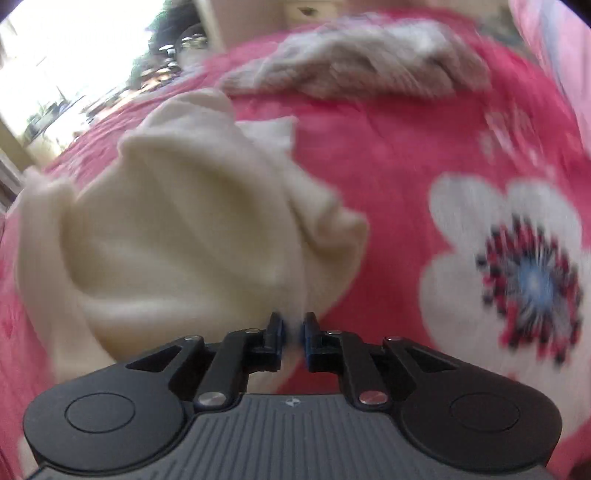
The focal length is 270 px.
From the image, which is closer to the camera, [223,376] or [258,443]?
[258,443]

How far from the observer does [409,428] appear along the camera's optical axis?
1.72 inches

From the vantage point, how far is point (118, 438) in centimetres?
3.7

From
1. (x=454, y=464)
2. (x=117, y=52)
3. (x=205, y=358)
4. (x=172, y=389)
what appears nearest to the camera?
(x=454, y=464)

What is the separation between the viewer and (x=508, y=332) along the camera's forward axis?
0.17m

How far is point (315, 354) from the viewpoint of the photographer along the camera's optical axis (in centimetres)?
9.1

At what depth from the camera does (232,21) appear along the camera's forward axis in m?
1.13

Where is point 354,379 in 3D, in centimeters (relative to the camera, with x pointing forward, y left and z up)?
(6.4, -1.6, -3.2)

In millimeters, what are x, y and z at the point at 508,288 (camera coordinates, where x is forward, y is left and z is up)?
(195, -198, -31)

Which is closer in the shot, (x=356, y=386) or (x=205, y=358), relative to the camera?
(x=356, y=386)

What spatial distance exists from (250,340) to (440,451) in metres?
0.07

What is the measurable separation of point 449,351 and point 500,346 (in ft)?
0.16

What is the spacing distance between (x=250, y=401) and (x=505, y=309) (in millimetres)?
234

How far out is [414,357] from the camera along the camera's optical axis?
7.6 centimetres

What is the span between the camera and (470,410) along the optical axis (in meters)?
0.04

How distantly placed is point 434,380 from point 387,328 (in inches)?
6.02

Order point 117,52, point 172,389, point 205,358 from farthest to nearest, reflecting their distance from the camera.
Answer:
1. point 117,52
2. point 205,358
3. point 172,389

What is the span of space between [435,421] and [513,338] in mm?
201

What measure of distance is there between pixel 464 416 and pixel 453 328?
17.6cm

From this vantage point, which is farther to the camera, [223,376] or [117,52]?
[117,52]

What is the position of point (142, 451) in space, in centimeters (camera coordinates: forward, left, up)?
(3.5, 2.8, -3.7)

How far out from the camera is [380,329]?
20.3 cm

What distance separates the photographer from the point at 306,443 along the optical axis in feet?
0.14
